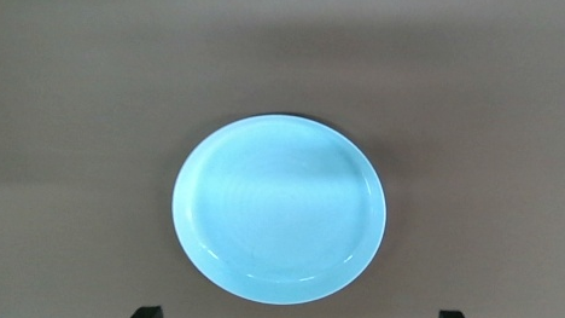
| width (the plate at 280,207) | 19 centimetres. |
